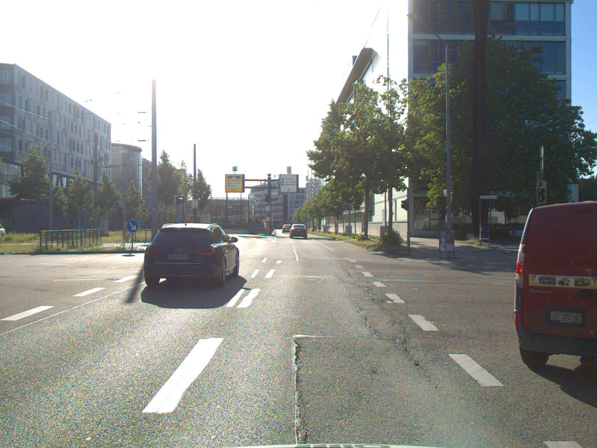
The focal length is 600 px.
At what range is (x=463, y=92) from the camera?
48.7m

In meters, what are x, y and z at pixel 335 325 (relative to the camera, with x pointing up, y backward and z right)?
(-1.46, -9.06, 0.57)

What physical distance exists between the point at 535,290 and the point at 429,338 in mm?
2416

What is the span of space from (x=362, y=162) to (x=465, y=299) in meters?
32.5

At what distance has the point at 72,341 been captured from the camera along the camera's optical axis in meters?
7.80

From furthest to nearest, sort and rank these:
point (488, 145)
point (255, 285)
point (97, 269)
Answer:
point (488, 145) → point (97, 269) → point (255, 285)

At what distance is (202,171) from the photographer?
69.6 metres

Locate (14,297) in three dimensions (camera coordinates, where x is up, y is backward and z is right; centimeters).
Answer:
(-139, -1210, -563)

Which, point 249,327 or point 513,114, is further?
point 513,114

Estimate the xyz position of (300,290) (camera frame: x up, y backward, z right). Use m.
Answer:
(-1.43, -13.67, 0.05)

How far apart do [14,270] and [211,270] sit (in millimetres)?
8574

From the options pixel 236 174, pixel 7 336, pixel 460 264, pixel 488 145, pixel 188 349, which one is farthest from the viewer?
pixel 236 174

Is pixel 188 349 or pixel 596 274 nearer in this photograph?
pixel 596 274

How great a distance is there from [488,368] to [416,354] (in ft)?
3.16

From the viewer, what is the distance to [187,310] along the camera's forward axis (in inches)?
409

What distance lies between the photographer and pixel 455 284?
50.4ft

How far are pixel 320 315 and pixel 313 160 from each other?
126 feet

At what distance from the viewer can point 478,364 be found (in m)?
6.70

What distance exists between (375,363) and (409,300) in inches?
216

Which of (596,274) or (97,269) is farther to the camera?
(97,269)

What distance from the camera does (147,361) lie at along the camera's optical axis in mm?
6754

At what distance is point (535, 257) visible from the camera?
6.02 meters

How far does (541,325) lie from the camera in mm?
5944
